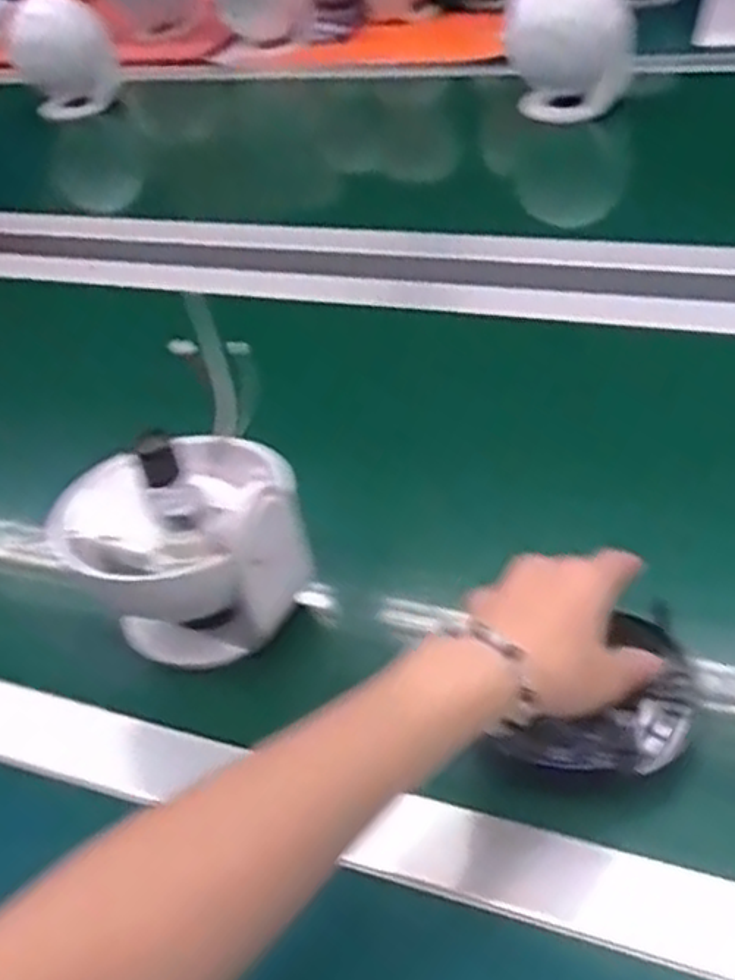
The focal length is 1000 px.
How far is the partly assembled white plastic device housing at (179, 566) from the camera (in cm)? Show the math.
Opposite edges: (49, 547), (310, 549)
Real span ≈ 13.8 cm
Span in the image = √((310 - 49)² + (549 - 547)²) = 261 px
Depth = focal length × real span / span in the image = 1000 × 13.8 / 261 = 52.9 cm
